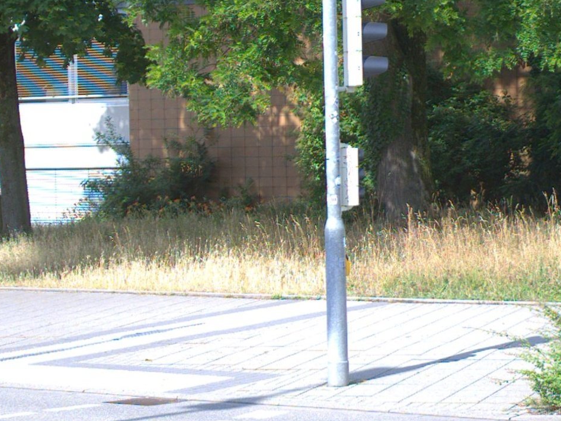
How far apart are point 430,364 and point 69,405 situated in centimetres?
333

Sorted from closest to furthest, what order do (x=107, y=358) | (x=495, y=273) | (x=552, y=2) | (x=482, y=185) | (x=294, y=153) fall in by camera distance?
(x=107, y=358)
(x=495, y=273)
(x=552, y=2)
(x=482, y=185)
(x=294, y=153)

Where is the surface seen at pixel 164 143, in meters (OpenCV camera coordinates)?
(-2.38, -1.37, 41.87)

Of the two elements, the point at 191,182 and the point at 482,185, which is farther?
the point at 191,182

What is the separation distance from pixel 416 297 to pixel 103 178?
20867mm

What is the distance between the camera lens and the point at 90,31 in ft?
82.7

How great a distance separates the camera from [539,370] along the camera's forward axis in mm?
16346

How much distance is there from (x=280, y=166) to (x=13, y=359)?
2250 centimetres

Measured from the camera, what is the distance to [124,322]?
71.0 feet

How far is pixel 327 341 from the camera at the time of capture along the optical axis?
18862 millimetres

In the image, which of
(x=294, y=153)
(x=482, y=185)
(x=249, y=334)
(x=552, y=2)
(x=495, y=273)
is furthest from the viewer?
(x=294, y=153)

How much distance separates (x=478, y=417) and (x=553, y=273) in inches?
331

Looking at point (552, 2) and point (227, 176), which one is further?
point (227, 176)

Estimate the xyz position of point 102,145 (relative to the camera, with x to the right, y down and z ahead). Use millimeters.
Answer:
(-3734, -1352, 42739)

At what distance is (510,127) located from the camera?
35.4 meters

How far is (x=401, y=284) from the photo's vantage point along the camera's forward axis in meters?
23.3

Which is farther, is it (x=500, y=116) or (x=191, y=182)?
(x=191, y=182)

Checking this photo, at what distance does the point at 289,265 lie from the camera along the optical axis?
2550 cm

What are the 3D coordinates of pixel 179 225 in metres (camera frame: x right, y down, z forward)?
(-1.67, 0.25, 33.39)

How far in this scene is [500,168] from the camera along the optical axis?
36897 mm

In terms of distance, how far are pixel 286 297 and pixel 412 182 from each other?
6784 mm

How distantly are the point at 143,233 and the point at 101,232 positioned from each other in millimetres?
949

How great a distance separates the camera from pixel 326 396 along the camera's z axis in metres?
15.4
